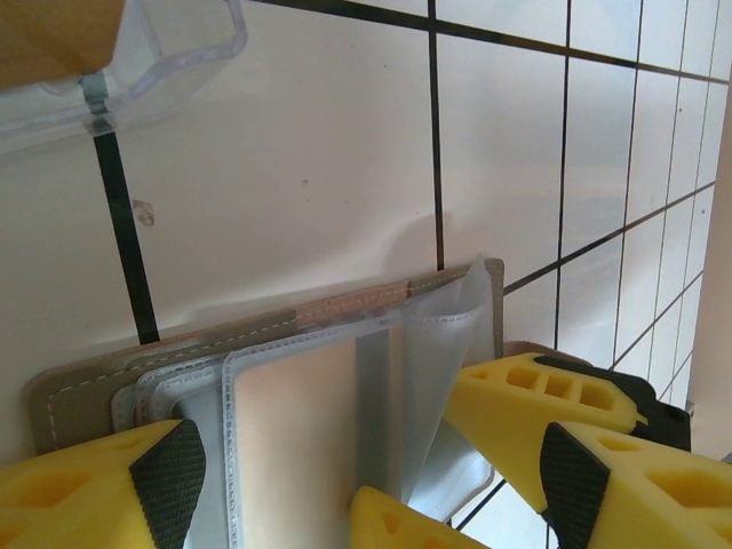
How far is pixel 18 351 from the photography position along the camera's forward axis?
7.8cm

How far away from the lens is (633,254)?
31.8cm

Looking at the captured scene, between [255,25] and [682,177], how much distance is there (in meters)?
0.413

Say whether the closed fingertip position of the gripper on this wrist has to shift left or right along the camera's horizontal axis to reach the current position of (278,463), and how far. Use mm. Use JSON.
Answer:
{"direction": "left", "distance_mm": 23}

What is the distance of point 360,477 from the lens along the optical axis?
0.136 meters

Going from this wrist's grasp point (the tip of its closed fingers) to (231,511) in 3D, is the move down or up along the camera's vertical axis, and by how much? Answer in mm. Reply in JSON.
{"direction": "down", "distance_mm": 21}

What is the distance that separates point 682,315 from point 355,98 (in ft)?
1.603

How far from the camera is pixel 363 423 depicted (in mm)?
134

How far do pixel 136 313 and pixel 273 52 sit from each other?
0.216 ft

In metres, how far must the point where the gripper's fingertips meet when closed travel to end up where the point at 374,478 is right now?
0.056

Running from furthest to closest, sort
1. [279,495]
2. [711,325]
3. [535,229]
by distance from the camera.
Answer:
1. [711,325]
2. [535,229]
3. [279,495]

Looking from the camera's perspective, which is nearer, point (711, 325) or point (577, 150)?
point (577, 150)

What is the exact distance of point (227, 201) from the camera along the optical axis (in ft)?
0.333

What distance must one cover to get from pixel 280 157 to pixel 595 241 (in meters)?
0.219

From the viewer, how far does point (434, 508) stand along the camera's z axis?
0.168m

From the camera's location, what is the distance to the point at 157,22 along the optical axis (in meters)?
0.086

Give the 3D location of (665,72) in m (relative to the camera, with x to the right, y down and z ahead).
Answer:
(0.208, -0.141, 0.309)

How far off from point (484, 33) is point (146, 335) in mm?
147

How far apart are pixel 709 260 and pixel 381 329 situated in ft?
1.883

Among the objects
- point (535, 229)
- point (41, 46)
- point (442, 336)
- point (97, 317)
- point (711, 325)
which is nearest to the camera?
point (41, 46)

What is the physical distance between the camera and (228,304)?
105 mm

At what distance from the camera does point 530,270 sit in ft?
0.688

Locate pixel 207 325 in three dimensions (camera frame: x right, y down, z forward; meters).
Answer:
(-0.036, 0.011, 0.103)

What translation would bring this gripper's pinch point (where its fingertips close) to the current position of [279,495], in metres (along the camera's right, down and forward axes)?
(-0.023, 0.022, 0.022)

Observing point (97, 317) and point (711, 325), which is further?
point (711, 325)

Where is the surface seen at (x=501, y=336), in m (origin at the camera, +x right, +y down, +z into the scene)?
(0.059, 0.026, 0.195)
